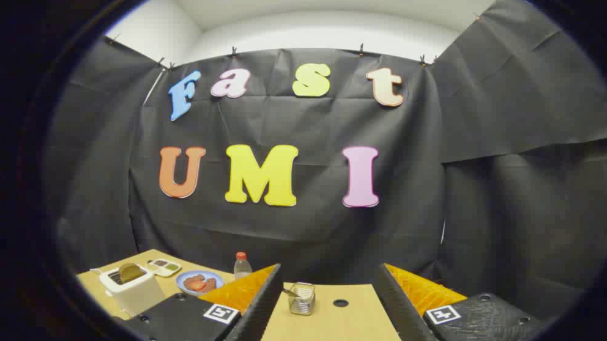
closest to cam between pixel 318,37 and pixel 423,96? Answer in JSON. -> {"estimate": "pixel 423,96"}
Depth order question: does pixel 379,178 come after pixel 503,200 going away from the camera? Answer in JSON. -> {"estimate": true}
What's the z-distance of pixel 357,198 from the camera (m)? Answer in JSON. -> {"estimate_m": 0.844}
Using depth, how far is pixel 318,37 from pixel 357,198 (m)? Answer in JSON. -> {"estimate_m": 1.123}
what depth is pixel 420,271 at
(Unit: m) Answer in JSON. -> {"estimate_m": 0.717}
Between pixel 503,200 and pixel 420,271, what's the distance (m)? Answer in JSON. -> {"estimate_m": 0.585}
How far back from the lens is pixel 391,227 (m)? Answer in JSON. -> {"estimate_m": 0.812}
